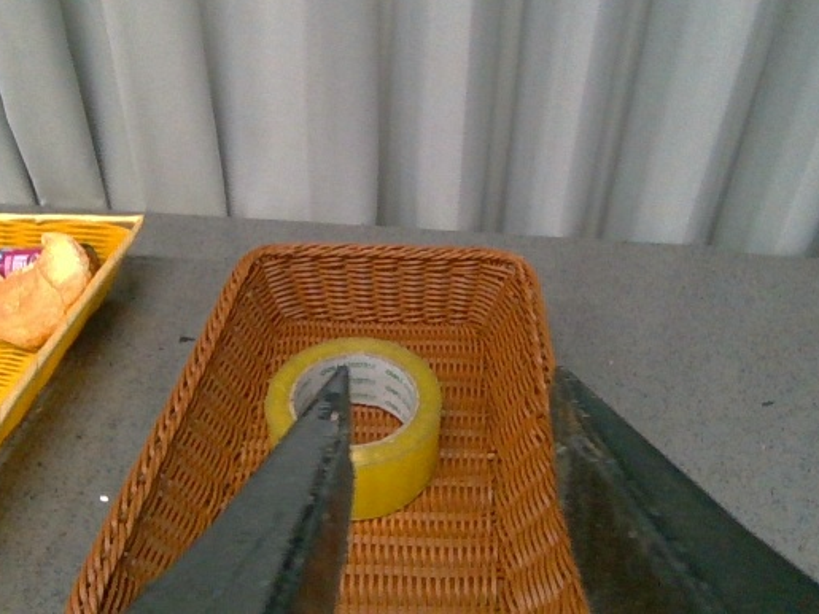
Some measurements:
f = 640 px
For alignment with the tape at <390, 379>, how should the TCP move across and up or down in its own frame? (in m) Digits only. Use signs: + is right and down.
(-0.006, 0.225)

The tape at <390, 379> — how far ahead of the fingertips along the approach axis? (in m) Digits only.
0.247

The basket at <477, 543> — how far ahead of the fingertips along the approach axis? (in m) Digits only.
0.153

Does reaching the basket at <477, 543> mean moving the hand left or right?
right

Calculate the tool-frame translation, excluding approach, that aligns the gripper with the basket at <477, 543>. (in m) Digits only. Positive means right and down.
(0.045, 0.266)

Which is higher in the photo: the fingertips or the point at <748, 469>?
the fingertips

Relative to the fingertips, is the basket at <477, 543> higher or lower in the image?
lower

